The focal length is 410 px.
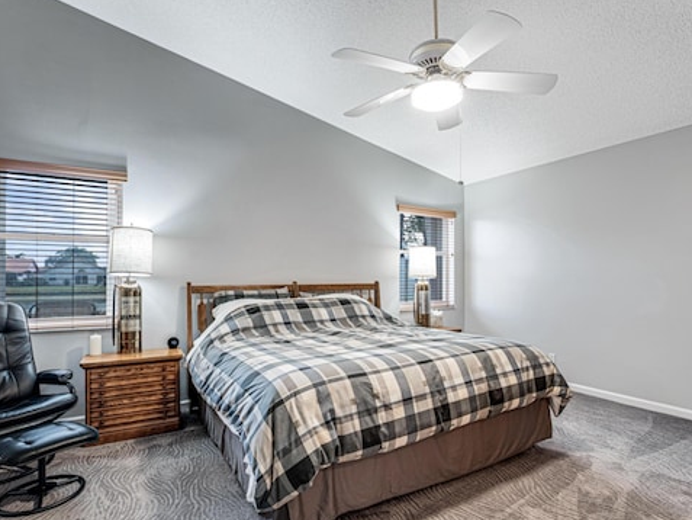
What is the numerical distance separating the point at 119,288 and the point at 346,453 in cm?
245

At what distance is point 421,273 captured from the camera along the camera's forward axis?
479cm

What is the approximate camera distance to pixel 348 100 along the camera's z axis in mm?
4125

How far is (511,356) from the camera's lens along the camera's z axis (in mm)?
2711

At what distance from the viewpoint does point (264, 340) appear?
3177 mm

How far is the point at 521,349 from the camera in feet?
9.22

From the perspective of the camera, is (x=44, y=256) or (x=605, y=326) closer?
(x=44, y=256)

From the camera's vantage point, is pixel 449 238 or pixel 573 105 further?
pixel 449 238

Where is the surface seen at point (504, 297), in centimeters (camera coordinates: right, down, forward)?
(202, 48, 516)

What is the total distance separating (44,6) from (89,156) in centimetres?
119

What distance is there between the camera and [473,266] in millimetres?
5608

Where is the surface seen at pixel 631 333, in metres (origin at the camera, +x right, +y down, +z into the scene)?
(2.79, 0.72, 3.91)

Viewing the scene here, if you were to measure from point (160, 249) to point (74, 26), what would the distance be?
1914 millimetres

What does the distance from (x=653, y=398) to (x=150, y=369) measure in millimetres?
4457

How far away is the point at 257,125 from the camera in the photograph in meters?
4.31

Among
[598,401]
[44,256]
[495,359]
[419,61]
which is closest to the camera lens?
[419,61]

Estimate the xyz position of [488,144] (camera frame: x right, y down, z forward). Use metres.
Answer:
(1.56, -1.25, 4.53)

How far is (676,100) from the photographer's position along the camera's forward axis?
3299 mm

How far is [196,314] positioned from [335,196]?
199 cm

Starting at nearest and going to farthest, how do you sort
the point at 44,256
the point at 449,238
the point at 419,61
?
the point at 419,61, the point at 44,256, the point at 449,238

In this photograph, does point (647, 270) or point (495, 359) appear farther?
point (647, 270)

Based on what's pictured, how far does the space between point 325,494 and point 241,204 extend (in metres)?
2.94

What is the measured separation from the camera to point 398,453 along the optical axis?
221 cm
